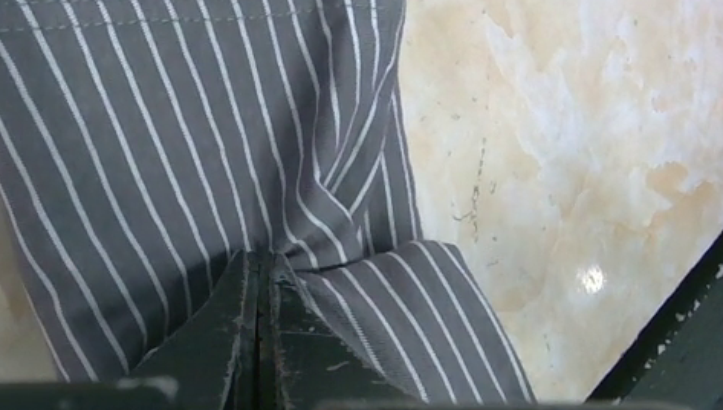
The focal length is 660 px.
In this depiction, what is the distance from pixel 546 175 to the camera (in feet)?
0.763

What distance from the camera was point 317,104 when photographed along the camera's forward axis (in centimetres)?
15.6

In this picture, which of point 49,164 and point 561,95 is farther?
point 561,95

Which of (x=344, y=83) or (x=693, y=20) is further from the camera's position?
(x=693, y=20)

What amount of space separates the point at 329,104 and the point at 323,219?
0.027 metres

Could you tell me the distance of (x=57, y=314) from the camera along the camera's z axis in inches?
4.95

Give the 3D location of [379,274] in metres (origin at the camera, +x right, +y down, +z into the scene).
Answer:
(0.004, 0.016, 0.160)

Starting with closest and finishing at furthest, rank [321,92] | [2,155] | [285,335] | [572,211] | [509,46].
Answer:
1. [285,335]
2. [2,155]
3. [321,92]
4. [509,46]
5. [572,211]

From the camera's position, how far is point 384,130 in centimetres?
16.7

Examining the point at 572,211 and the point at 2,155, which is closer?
the point at 2,155

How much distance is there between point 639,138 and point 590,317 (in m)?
0.071

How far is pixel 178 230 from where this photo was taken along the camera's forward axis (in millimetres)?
139

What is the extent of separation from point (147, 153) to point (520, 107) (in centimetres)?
13.2

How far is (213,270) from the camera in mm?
145

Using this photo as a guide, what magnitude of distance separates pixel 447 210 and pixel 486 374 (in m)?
0.056

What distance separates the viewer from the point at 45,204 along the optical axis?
4.78 inches

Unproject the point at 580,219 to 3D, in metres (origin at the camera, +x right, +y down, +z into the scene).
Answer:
(0.075, 0.005, 0.246)

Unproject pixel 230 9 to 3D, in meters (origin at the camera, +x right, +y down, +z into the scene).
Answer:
(-0.028, -0.042, 0.139)

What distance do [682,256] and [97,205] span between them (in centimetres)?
24.8

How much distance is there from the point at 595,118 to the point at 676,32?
2.55 inches

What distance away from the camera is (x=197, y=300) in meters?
0.143

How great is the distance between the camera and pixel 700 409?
30.4cm

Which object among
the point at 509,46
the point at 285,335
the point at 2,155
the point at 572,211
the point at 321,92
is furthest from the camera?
the point at 572,211
